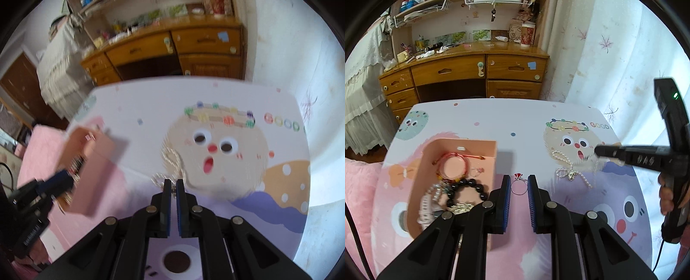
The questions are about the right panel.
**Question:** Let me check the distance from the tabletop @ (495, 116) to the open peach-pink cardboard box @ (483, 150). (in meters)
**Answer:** 0.124 meters

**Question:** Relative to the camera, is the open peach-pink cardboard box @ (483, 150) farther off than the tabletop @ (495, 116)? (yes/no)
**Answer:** No

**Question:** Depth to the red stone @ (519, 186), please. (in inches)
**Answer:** 8.7 inches

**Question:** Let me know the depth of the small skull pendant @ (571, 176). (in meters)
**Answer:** 0.241 meters

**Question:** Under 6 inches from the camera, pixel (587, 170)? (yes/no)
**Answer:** No

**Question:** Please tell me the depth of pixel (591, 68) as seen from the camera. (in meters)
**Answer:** 0.350 meters

